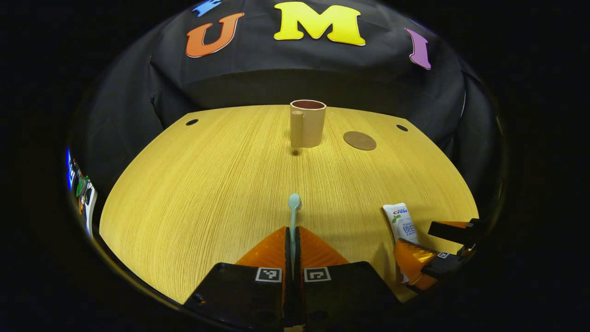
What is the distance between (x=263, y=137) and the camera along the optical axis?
0.343 metres

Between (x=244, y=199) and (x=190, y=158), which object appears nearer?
(x=244, y=199)

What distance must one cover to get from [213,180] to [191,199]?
5.9 cm

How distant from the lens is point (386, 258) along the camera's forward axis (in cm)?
13.9

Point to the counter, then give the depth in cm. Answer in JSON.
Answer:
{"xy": [207, 184], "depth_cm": 23.1}

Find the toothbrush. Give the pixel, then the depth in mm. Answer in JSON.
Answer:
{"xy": [293, 208], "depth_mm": 162}

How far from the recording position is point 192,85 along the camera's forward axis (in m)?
0.408

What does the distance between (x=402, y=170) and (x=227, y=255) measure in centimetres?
37.4

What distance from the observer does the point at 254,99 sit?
0.502 metres

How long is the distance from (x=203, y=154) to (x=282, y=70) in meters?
0.407

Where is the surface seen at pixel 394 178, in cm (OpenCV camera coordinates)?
(20.6, 2.0, 25.0)

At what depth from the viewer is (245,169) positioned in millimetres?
263

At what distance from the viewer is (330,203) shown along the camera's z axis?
0.214 meters

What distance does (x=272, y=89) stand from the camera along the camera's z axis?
0.467m

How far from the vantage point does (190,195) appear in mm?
209

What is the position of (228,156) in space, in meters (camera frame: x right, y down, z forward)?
(-0.139, -0.033, 0.291)

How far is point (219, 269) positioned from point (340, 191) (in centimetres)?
21.1

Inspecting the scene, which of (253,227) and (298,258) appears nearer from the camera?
(298,258)

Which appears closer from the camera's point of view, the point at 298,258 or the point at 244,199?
the point at 298,258
